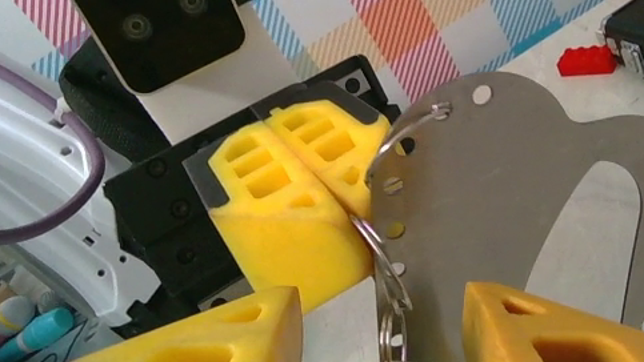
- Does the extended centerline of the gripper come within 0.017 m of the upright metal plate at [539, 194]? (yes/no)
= No
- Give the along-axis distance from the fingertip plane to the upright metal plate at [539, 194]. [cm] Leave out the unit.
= 2.3
